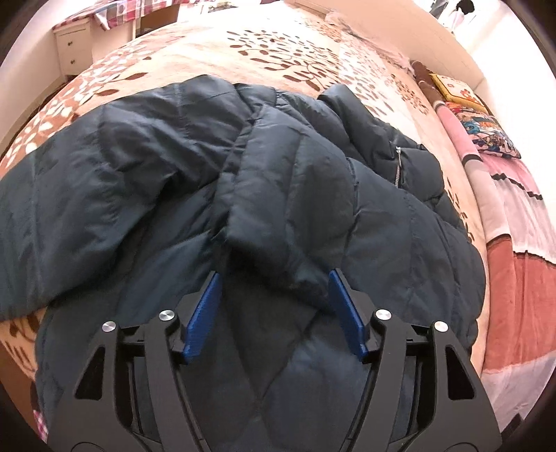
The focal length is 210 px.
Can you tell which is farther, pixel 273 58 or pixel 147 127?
pixel 273 58

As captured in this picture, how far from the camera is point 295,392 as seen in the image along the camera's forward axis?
0.100m

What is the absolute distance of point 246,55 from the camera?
29.2 cm

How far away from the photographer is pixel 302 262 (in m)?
0.130

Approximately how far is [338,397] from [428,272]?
15.2 cm

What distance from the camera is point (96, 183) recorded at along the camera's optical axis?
3.61 inches

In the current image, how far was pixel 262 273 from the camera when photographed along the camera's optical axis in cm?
12.2

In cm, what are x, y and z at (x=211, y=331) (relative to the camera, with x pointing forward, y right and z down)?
(10.3, -3.5, 6.0)

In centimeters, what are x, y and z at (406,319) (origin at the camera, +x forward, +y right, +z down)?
(14.9, 11.7, 8.6)

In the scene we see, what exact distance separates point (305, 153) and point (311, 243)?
0.063 meters

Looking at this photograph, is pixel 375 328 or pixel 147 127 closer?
pixel 375 328

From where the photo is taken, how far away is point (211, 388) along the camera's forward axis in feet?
0.285

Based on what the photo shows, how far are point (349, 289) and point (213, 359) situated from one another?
0.269 feet

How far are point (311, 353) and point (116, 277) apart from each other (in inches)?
5.16

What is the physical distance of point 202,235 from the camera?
125mm

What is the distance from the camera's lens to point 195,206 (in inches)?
5.18

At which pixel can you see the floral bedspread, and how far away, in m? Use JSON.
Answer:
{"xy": [285, 45], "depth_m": 0.375}

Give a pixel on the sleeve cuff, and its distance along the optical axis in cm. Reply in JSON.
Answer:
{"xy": [278, 257], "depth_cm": 11.6}

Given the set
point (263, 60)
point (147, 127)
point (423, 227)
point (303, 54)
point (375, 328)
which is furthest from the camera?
point (303, 54)
